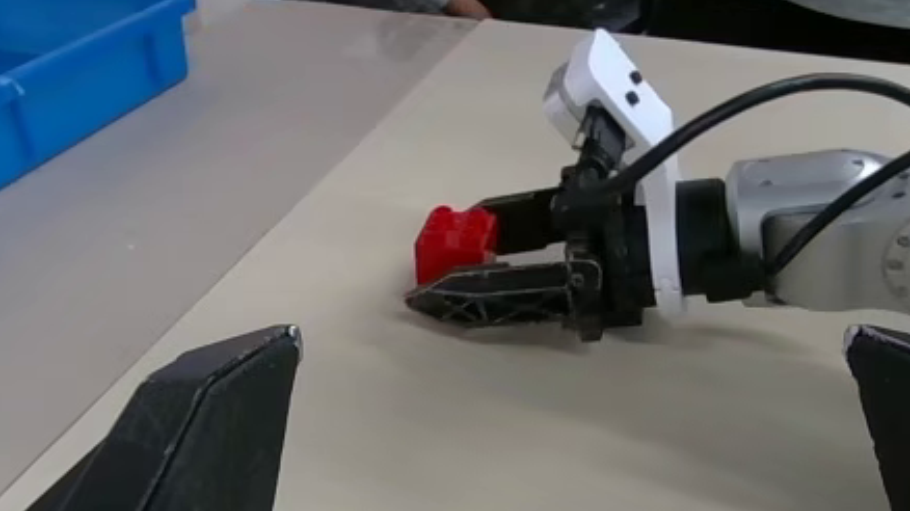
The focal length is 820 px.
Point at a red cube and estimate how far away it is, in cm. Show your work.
Location: (458, 239)
Edge pixels: (414, 246), (493, 246)
Size in pixels = 493 - 414 = 79 px
Actual size ≈ 3.4 cm
Depth = focal length × actual size / size in pixels = 820 × 3.4 / 79 = 35.3 cm
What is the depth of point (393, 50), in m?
0.664
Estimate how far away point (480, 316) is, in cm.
35.5
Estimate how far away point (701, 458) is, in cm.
29.9
